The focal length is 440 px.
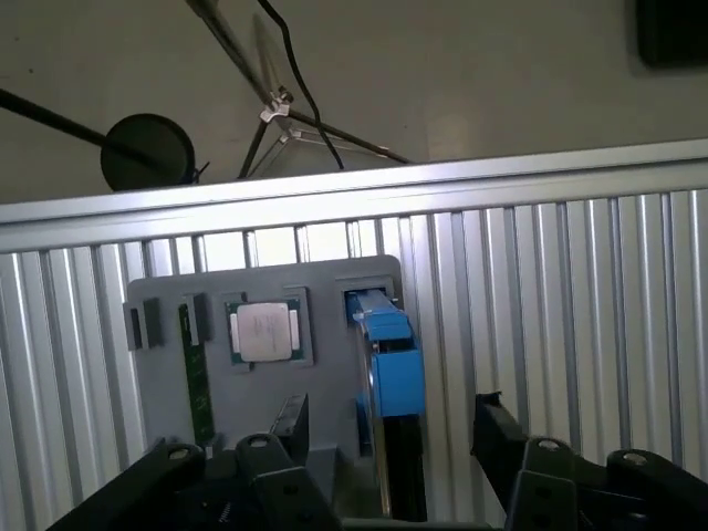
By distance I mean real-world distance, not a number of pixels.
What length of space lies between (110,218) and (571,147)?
1.141 m

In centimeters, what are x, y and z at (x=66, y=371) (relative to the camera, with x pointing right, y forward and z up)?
(-22.0, 33.3, -7.6)

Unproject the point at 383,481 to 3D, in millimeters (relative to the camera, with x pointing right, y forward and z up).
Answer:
(13, 185, -89)

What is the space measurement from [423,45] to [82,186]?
37.51 inches

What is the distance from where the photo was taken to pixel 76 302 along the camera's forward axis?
0.333 meters

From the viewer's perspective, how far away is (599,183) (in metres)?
0.340

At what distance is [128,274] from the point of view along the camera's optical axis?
333 mm

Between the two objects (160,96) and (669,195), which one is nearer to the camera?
(669,195)

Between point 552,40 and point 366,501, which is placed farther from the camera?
point 552,40

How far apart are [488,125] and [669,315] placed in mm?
897

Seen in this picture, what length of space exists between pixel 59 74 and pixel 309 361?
121.3cm

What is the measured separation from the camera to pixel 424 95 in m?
1.129

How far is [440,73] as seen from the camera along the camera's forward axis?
44.44 inches

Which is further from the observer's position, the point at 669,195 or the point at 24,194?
the point at 24,194

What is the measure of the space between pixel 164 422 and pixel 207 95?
995mm

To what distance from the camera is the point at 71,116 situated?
1111mm

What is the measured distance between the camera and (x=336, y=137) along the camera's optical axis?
1.002 metres

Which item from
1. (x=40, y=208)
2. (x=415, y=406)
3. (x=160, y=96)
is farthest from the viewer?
(x=160, y=96)

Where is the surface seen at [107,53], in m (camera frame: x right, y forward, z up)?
(-0.630, 1.111, 0.560)

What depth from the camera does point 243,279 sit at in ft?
1.077

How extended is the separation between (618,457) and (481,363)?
0.238m

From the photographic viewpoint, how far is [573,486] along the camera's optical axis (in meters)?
0.085

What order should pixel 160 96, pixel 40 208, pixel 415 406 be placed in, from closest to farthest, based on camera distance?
pixel 415 406
pixel 40 208
pixel 160 96
